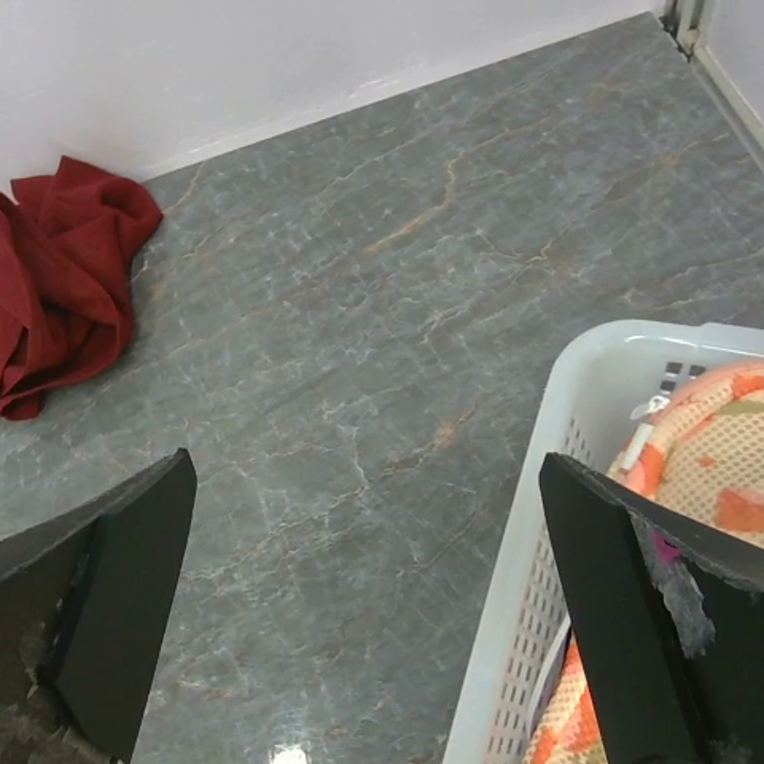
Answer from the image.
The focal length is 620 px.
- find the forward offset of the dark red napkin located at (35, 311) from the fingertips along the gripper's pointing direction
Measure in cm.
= 25.2
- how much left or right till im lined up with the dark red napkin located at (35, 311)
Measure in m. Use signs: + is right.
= -0.242
